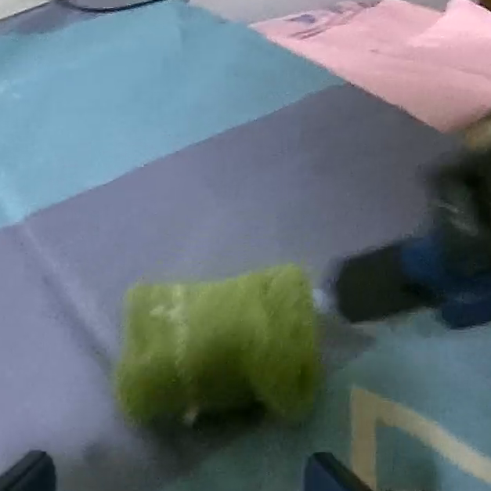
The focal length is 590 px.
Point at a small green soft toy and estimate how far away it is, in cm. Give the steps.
Position in the image: (207, 346)
Endpoints: (123, 346), (318, 342)
Size in the image = √((318 − 123)² + (346 − 342)²) = 195 px
Real size ≈ 6.5 cm
Depth = focal length × real size / size in the image = 590 × 6.5 / 195 = 19.7 cm
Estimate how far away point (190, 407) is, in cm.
19.4
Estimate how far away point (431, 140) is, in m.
0.32
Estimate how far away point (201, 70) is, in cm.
38.4
